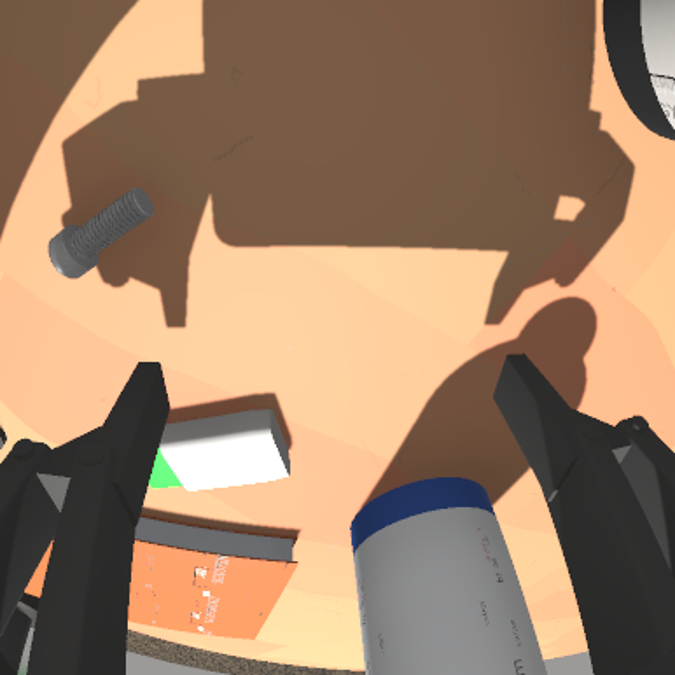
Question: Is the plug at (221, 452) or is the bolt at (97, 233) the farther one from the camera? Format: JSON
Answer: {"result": "plug"}

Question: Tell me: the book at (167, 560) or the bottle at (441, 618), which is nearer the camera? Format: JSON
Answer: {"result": "bottle"}

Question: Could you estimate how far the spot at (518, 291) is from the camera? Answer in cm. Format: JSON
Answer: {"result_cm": 11.6}

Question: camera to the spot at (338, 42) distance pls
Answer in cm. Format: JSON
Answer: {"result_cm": 7.6}

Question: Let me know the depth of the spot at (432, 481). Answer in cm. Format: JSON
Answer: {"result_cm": 15.9}

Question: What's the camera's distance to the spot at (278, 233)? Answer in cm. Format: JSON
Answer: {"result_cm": 9.9}

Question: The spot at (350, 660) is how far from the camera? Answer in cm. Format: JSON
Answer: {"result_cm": 33.1}

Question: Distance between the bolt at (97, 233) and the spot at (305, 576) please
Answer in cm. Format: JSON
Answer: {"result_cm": 19.5}

